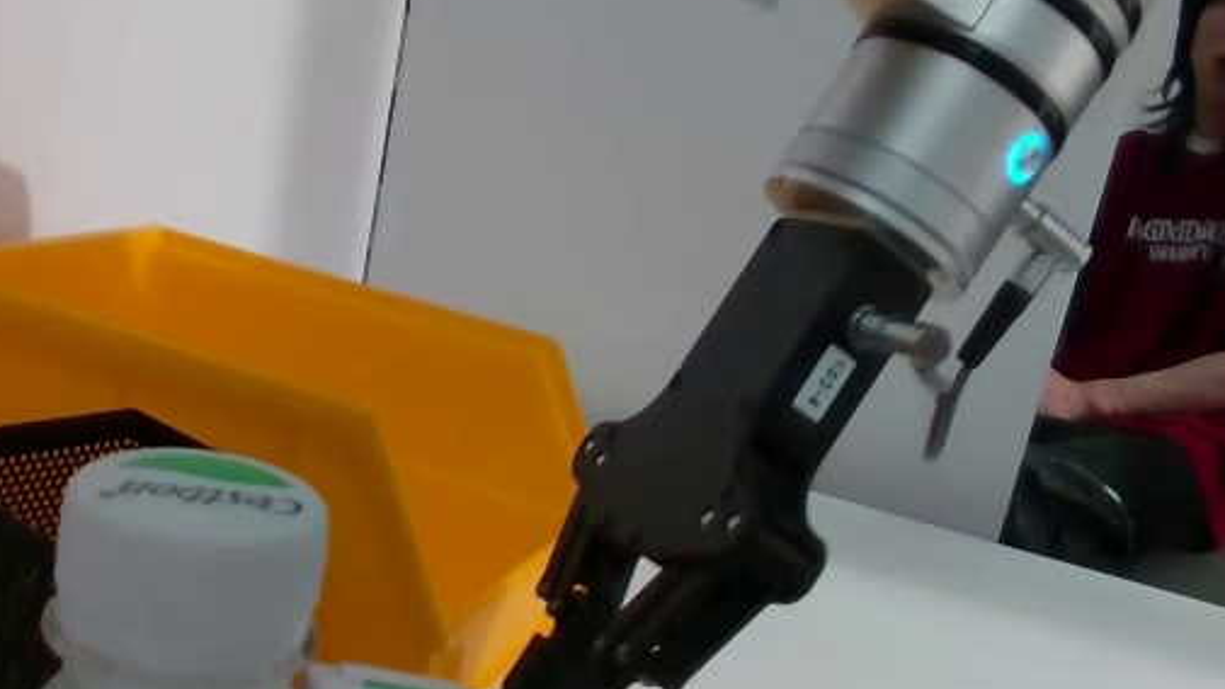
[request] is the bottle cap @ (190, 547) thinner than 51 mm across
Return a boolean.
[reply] True
